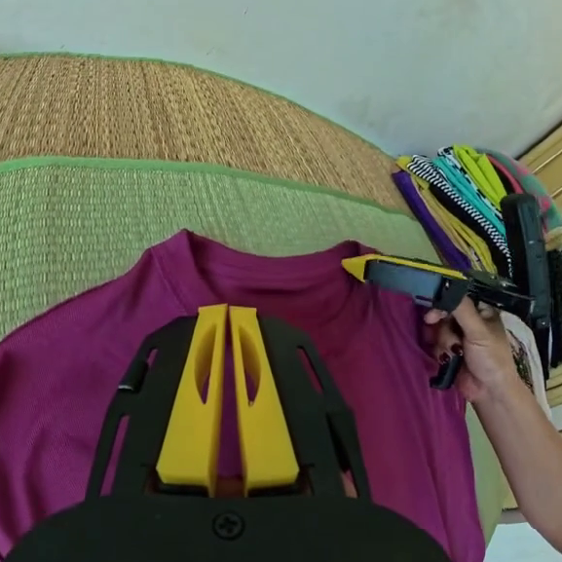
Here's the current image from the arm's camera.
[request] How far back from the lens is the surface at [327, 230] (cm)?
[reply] About 35.4 cm.
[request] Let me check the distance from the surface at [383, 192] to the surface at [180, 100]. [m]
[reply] About 0.437 m.
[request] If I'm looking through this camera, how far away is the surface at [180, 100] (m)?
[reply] About 0.316 m.
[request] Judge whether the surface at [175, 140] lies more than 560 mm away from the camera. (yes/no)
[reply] No.
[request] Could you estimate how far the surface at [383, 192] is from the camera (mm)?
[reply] About 574 mm.
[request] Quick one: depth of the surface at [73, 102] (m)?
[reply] About 0.216 m.
